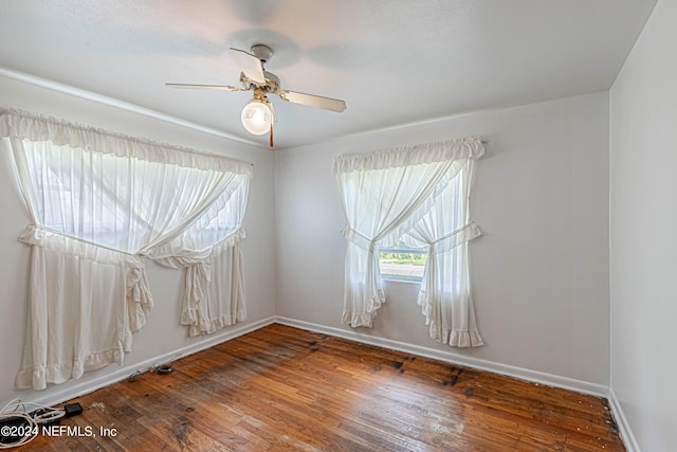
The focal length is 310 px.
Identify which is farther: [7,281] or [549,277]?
[549,277]

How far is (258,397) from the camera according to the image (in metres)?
2.51

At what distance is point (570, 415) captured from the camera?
2.24 m

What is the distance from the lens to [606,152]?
242cm

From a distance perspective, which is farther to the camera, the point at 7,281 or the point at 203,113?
the point at 203,113

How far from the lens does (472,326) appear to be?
2949 millimetres

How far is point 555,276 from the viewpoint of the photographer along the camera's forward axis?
2617 mm

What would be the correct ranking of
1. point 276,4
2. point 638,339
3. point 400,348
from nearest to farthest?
point 276,4 < point 638,339 < point 400,348

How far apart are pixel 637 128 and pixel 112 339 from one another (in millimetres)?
4139

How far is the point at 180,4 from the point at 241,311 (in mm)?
3195

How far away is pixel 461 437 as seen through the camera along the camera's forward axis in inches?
80.0

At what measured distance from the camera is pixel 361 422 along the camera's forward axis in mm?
2189

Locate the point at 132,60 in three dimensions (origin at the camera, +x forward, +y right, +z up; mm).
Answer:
(1975, -1319, 1058)

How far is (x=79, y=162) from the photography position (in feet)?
8.12

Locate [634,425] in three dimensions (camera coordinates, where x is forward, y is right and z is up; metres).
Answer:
(1.87, 1.79, -1.21)

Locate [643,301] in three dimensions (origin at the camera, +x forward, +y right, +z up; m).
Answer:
(1.72, 1.70, -0.42)

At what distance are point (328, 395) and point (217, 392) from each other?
94 cm

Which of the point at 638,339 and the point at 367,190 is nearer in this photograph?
the point at 638,339

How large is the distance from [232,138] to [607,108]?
365 centimetres

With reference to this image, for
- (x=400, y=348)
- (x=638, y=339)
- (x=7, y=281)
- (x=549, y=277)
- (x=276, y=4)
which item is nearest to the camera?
(x=276, y=4)

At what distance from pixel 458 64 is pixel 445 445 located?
2.46 metres

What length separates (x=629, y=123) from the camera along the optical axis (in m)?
1.95

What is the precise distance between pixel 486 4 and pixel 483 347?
275 cm
